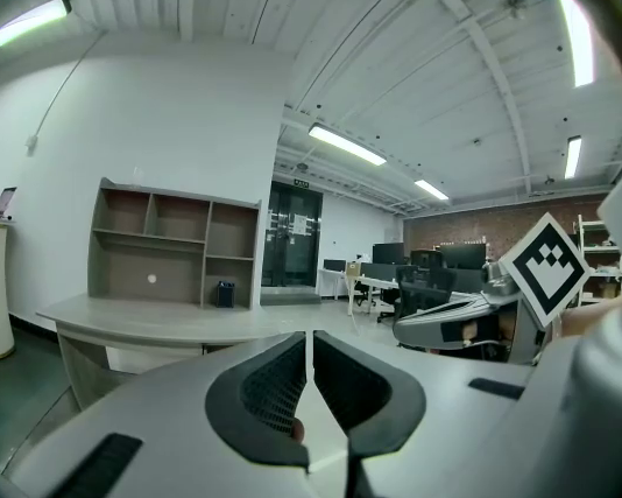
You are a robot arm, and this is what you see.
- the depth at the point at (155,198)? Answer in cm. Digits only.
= 68
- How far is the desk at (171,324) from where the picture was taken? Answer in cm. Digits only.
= 53
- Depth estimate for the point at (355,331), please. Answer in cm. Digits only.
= 234
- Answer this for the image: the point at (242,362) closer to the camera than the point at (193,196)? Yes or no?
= Yes
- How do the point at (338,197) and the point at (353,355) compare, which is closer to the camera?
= point at (353,355)
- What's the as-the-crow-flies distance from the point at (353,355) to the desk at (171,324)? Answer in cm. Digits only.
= 74
